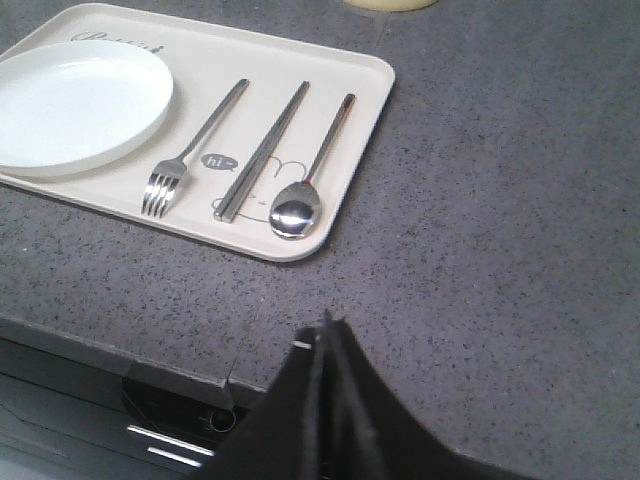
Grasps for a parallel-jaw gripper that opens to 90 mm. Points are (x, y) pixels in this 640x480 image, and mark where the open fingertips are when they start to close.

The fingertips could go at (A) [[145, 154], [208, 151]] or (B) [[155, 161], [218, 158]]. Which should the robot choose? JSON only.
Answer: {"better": "B", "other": "blocked"}

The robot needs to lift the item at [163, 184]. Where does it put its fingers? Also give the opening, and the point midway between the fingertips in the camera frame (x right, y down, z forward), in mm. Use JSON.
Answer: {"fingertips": [[181, 145], [211, 151]], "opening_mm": 28, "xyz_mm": [-103, -68, 421]}

